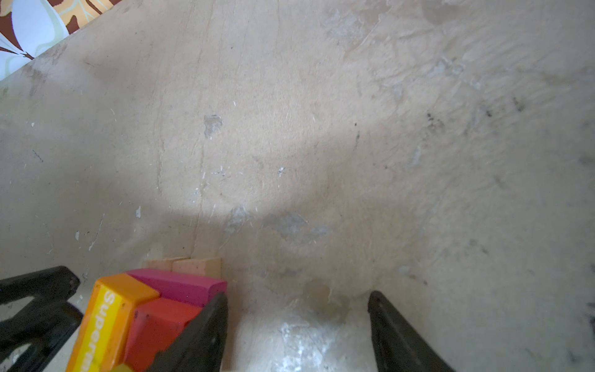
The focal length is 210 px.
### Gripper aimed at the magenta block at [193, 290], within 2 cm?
no

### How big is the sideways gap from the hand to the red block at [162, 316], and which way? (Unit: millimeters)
The TCP must translate sideways to align with the red block at [162, 316], by 55 mm left.

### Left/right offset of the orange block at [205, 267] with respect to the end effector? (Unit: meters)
Taken left-right from the claw, the orange block at [205, 267] is located 0.050 m left.

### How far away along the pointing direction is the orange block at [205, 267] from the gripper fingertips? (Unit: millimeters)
The remaining forward travel before the fingers are even with the orange block at [205, 267] is 25 mm.

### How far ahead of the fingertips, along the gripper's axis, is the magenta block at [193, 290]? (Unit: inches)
In the gripper's forward direction, the gap from the tips to the magenta block at [193, 290] measures 0.3 in.

